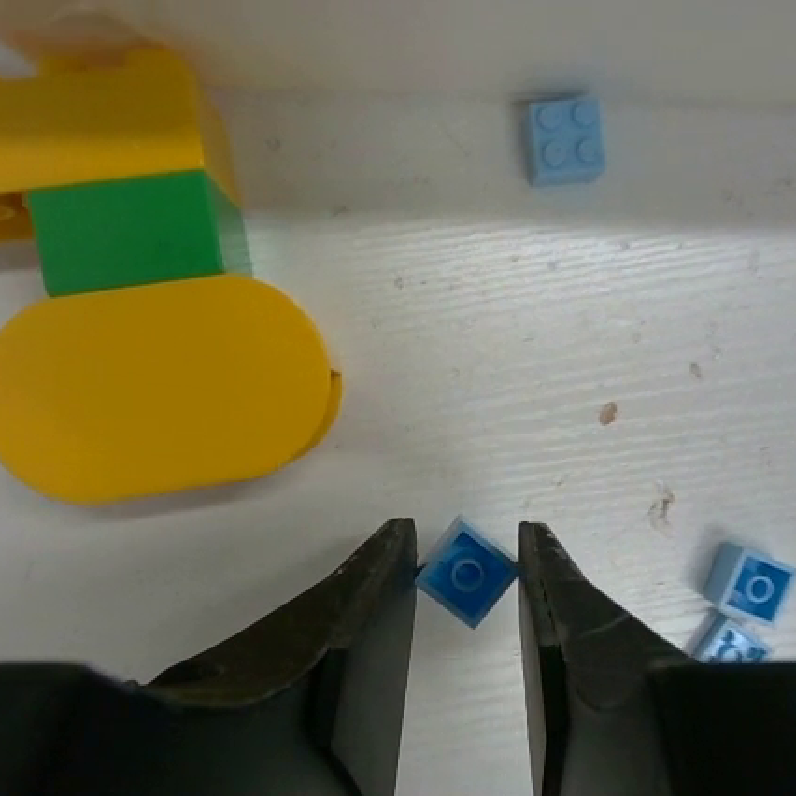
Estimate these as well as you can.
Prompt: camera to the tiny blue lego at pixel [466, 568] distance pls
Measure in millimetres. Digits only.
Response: 145

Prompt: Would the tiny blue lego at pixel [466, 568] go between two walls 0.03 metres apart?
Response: Yep.

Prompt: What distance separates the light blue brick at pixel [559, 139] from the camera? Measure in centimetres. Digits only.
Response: 16.3

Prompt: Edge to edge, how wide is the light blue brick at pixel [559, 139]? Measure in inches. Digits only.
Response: 0.7

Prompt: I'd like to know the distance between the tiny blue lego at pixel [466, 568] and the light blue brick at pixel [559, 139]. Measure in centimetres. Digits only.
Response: 9.7

